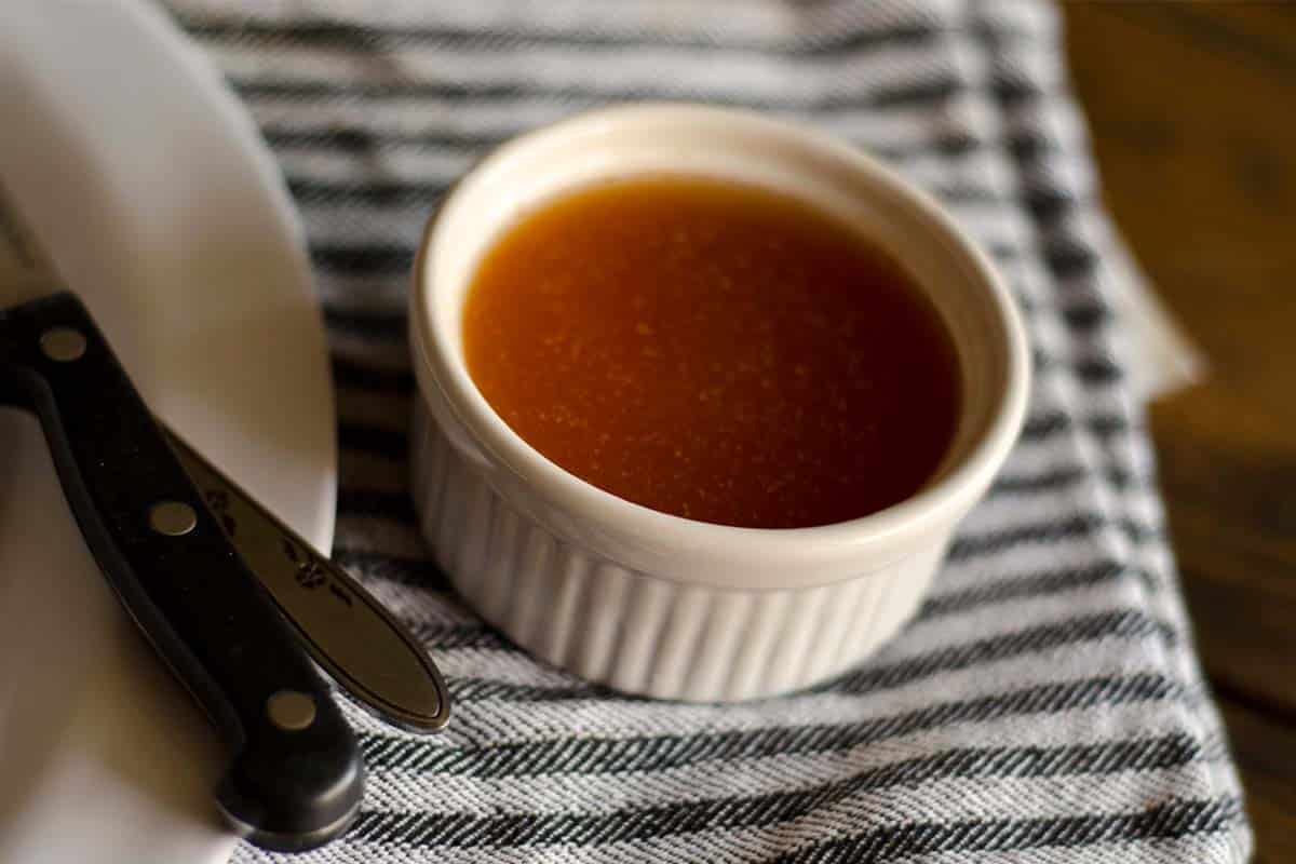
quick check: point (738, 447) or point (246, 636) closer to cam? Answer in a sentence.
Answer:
When point (738, 447) and point (246, 636) are compared by distance to the camera, the closer is point (246, 636).
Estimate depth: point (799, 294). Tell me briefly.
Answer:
Measured from the camera, point (799, 294) is 33.9 centimeters away.
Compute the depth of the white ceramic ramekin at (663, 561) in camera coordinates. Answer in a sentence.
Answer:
The white ceramic ramekin at (663, 561) sits 29.0 centimeters from the camera.
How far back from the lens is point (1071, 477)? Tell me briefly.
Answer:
The picture puts point (1071, 477) at a depth of 36.4 centimeters.
